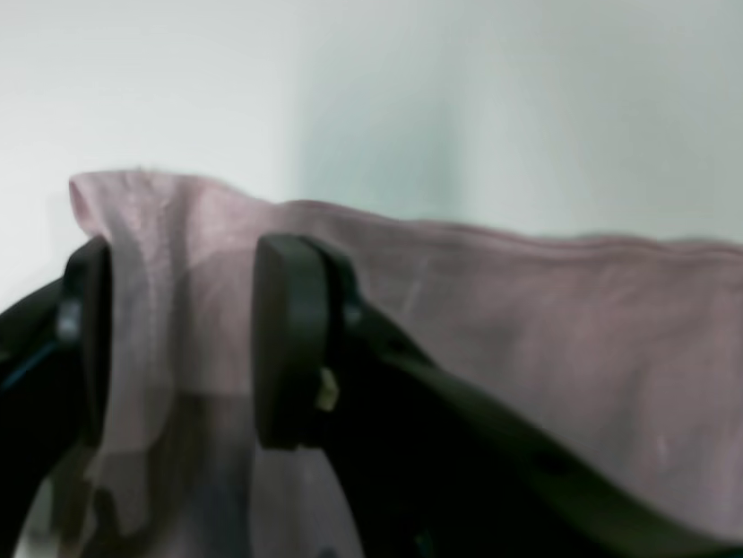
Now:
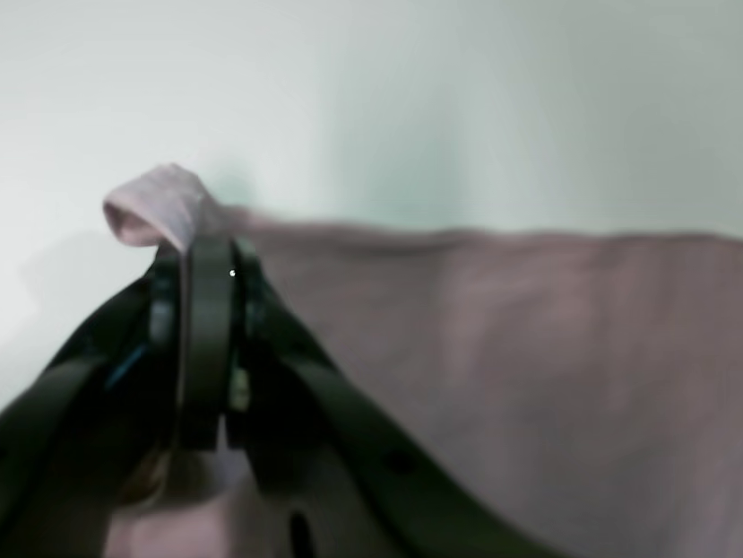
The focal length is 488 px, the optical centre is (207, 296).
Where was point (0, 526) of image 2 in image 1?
on the gripper
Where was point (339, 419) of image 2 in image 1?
on the gripper
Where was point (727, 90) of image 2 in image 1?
out of view
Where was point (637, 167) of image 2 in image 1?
out of view
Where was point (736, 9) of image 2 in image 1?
out of view
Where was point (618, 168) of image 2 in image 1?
out of view
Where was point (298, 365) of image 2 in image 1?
on the gripper
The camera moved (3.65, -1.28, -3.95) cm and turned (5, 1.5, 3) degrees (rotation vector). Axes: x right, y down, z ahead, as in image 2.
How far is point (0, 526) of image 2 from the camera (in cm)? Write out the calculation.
Same point in image 1: it moves with the camera, so can't triangulate
Estimated depth ≈ 5.2 cm
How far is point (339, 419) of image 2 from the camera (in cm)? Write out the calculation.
Same point in image 1: it moves with the camera, so can't triangulate
Estimated depth ≈ 6.8 cm
